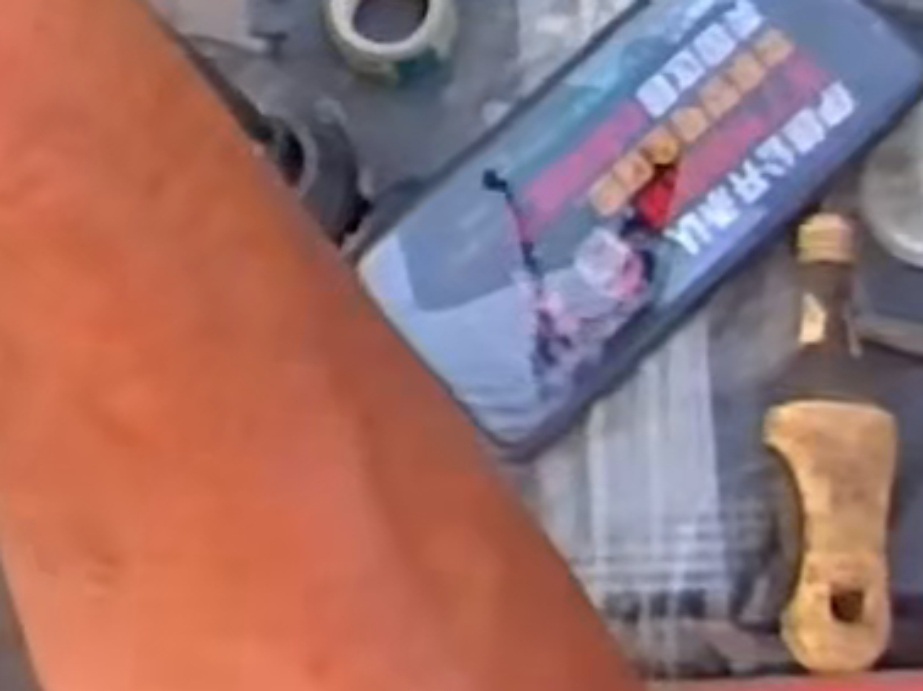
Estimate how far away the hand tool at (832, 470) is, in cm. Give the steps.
Opposite edges: (808, 215), (852, 675)
Actual size across the line of sight ≈ 12.0 cm
Size in the image = sqrt((852 - 808)^2 + (675 - 215)^2) = 462 px
Focal length ≈ 1910 px
Depth = focal length * actual size / size in the image = 1910 * 12.0 / 462 = 49.6 cm
